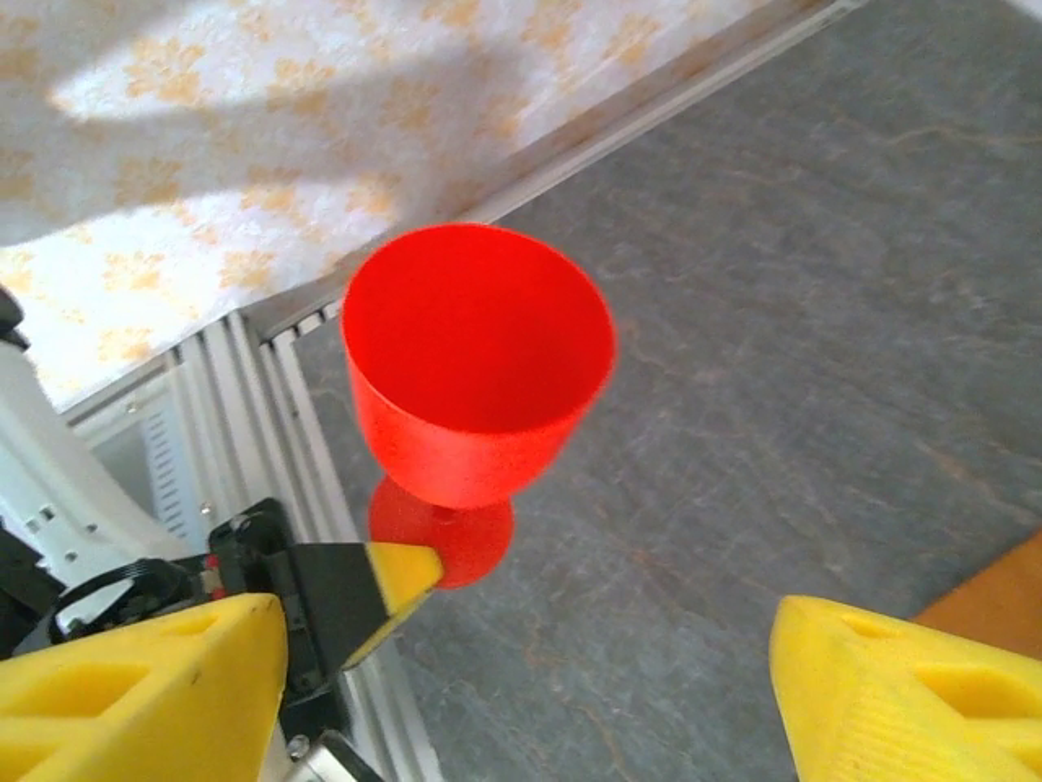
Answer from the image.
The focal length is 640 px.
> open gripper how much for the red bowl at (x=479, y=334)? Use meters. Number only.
0.080
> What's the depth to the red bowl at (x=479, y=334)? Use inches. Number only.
9.2
